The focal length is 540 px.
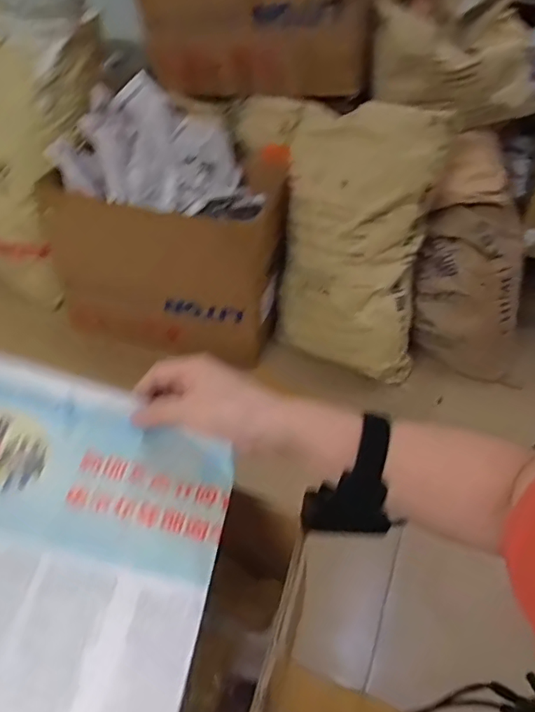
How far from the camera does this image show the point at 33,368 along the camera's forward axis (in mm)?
450

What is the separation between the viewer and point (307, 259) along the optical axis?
1542 mm

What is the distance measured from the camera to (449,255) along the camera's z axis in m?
1.563

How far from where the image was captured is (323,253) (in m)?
1.509

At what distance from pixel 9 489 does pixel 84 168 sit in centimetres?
133.2

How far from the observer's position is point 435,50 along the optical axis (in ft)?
4.858

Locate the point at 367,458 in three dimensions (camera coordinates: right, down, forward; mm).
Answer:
(77, 78, 414)

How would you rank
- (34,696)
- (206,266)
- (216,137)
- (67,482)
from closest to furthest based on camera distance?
1. (34,696)
2. (67,482)
3. (206,266)
4. (216,137)

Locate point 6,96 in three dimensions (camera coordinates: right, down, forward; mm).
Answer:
(-720, -715, 1490)

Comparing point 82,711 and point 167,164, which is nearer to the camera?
point 82,711

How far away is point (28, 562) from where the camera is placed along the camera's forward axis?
1.240 ft

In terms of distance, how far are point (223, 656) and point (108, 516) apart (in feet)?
0.663

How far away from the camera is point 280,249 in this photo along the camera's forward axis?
1510 mm

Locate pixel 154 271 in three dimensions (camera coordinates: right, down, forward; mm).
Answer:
(-309, -230, 1481)

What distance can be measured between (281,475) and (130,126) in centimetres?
143.1

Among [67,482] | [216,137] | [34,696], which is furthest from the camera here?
[216,137]

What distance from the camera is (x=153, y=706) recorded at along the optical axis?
13.50 inches

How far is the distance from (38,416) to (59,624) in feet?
0.518

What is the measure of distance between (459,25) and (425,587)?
54.65 inches

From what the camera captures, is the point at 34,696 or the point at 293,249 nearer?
the point at 34,696

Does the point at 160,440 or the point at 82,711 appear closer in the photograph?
the point at 82,711

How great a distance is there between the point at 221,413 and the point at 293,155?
119.5cm

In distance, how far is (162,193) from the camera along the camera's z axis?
5.523ft
